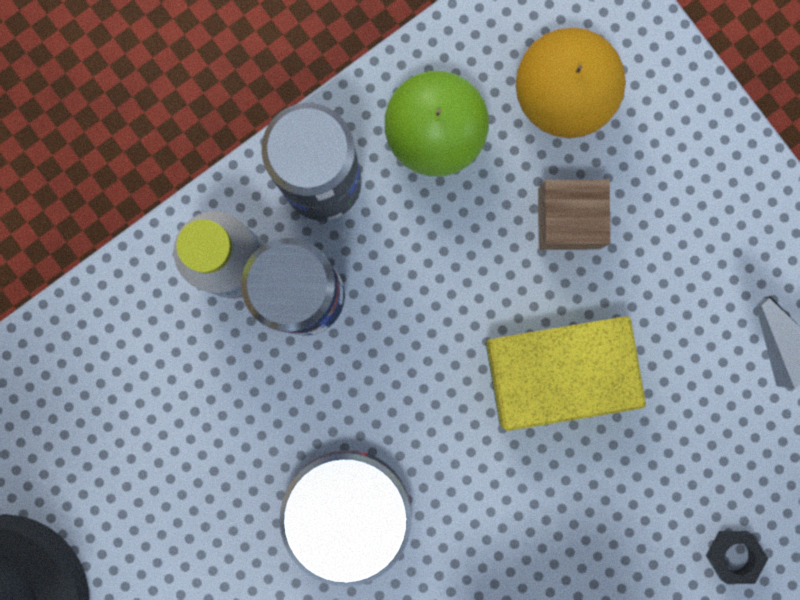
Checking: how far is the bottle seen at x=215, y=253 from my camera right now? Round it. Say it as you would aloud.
Sixty-seven centimetres
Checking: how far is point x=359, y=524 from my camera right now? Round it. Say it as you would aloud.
Seventy-six centimetres
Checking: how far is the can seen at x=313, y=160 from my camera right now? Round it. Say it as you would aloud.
Sixty-seven centimetres
